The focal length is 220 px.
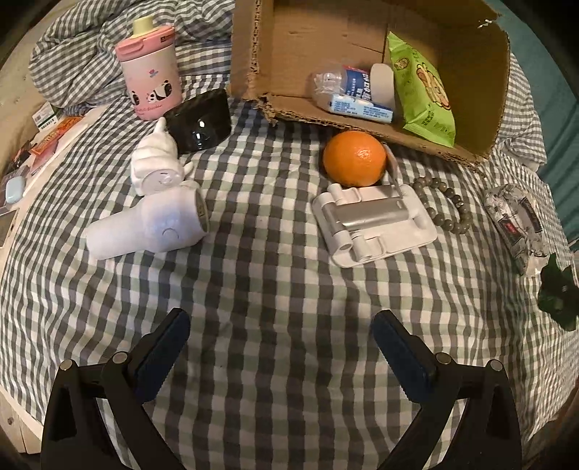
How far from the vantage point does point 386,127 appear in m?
0.182

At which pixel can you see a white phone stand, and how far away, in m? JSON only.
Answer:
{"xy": [373, 224], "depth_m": 0.154}

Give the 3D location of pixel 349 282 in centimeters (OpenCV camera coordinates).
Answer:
(4.6, 2.4, 14.7)

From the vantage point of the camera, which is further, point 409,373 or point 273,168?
point 273,168

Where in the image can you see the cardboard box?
[275,47]

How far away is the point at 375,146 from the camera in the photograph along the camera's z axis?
0.155m

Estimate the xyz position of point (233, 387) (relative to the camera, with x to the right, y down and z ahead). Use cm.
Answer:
(-2.9, 8.3, 11.1)

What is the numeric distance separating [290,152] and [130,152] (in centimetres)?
18.0

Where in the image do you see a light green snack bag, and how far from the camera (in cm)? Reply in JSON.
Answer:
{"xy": [423, 87], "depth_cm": 15.0}

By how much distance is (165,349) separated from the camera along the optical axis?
75 mm

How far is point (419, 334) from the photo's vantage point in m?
0.131

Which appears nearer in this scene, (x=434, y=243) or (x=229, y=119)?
(x=434, y=243)

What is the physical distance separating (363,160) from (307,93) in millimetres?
183

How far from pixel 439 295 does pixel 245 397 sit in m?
0.159

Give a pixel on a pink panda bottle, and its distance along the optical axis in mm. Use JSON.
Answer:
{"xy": [152, 83], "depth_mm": 196}

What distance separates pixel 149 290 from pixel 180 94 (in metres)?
0.289

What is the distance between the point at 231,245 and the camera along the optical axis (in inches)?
6.12

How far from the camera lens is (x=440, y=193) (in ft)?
0.651

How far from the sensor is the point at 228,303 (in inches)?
5.35

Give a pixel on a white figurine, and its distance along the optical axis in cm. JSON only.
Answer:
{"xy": [156, 166], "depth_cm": 14.0}

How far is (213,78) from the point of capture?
27.4cm

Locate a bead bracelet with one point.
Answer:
(445, 210)
